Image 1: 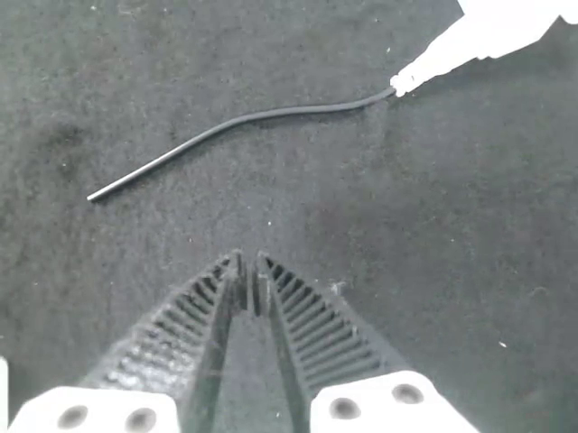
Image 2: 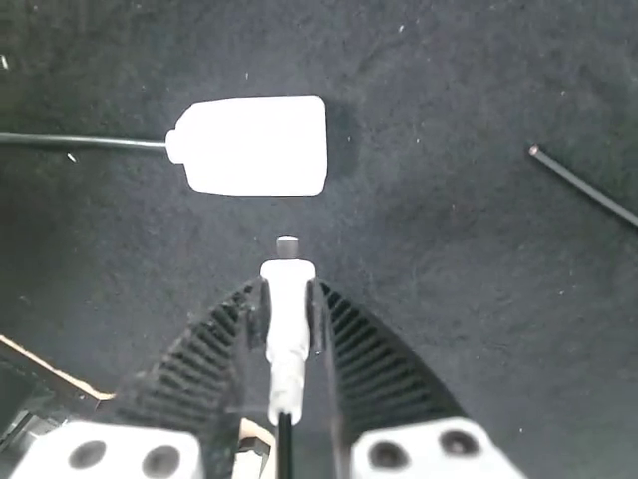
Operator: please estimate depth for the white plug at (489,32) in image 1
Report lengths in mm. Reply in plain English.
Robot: It's 152 millimetres away.
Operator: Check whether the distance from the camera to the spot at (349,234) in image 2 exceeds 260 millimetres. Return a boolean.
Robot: False
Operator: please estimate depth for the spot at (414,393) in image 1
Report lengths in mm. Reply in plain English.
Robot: It's roughly 79 millimetres from the lens.
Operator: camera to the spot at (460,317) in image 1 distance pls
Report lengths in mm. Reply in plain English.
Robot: Its depth is about 148 millimetres.
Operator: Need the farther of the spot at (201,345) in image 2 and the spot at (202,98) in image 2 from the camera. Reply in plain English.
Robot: the spot at (202,98) in image 2
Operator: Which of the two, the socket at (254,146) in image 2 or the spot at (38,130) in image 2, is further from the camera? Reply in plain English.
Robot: Looks like the spot at (38,130) in image 2.
